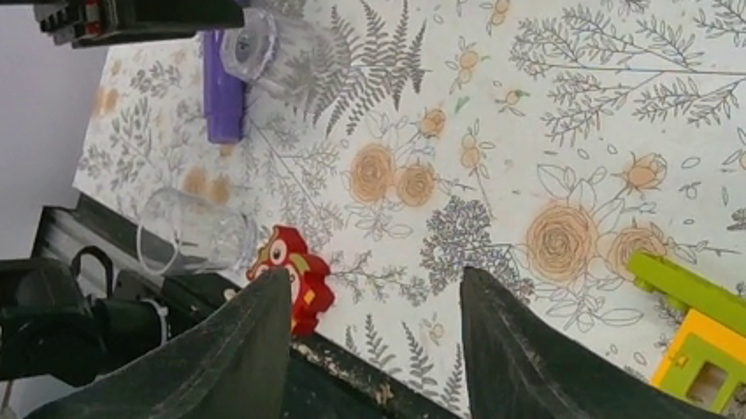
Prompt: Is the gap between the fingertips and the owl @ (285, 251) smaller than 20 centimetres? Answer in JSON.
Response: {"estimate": false}

